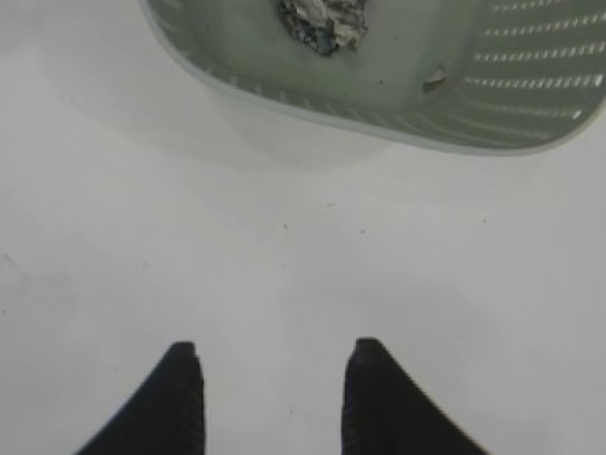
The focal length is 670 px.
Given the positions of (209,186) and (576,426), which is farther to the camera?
(576,426)

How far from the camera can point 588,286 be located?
318mm

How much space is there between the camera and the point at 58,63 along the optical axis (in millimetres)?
264

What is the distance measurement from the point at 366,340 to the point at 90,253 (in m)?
0.125

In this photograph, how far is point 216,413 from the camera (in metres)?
0.292

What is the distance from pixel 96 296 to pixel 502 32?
197mm

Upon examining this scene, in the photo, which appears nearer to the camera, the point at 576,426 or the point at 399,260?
the point at 399,260

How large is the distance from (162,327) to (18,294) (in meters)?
0.059

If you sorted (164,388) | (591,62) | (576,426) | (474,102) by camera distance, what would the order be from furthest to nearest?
(576,426) → (474,102) → (591,62) → (164,388)

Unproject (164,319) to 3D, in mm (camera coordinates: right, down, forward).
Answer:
(-59, 39, 283)

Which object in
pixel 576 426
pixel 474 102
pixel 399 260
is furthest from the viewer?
pixel 576 426

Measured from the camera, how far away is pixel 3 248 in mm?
268

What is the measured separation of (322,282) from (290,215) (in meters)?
0.033

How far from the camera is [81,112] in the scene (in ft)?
0.878

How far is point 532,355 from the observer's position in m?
0.316

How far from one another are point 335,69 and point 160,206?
3.66 inches

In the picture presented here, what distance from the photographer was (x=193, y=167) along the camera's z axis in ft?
0.912

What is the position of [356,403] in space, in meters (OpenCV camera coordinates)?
(0.008, 0.027, 0.105)

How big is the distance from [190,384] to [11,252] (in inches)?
7.79

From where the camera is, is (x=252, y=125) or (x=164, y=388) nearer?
(x=164, y=388)

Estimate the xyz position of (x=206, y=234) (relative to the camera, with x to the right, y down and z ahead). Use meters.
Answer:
(-0.041, 0.003, 0.282)

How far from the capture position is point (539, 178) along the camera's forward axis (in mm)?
307

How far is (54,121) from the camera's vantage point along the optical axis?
26.6 cm
